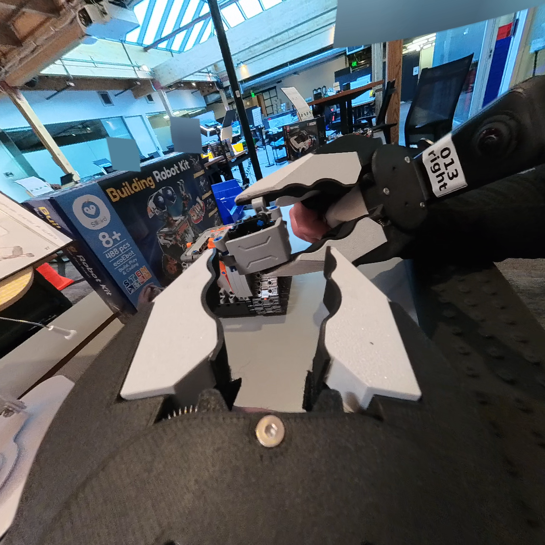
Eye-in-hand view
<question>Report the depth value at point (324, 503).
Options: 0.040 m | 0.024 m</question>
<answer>0.040 m</answer>
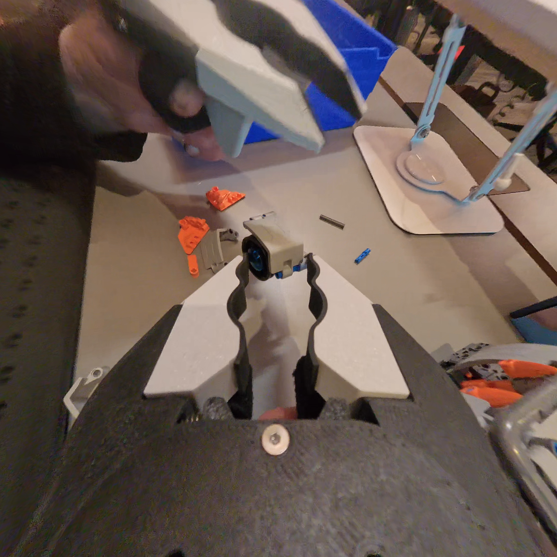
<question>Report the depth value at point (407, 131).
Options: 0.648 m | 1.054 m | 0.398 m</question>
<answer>0.398 m</answer>
